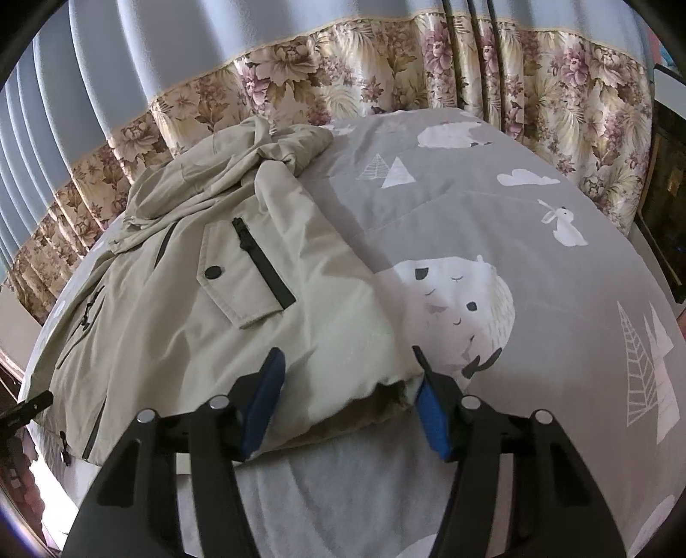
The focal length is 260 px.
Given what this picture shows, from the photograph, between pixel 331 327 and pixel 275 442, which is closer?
pixel 275 442

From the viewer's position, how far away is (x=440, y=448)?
6.3cm

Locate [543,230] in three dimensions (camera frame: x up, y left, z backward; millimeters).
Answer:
(40, -154, -158)

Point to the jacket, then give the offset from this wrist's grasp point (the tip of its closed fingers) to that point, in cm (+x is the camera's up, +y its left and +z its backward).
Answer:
[215, 322], offset (1.0, 8.5, -2.8)

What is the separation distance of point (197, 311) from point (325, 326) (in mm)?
102

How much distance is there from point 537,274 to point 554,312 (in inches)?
1.17

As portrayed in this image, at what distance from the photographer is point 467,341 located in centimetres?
12.2

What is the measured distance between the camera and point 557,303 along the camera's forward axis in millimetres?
118

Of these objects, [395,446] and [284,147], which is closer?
[395,446]

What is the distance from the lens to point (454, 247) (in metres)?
0.165

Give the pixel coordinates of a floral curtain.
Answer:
(386, 69)

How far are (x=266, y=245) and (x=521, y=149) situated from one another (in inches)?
13.10

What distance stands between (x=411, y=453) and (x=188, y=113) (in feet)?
2.505

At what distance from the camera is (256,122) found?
1.084 ft

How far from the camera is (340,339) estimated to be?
0.112m

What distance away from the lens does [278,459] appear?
0.333 ft

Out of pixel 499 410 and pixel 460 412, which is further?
pixel 499 410

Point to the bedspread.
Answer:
[536, 258]

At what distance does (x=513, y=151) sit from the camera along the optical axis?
0.253 meters

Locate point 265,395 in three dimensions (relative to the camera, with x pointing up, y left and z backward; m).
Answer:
(-0.041, 0.028, -0.085)
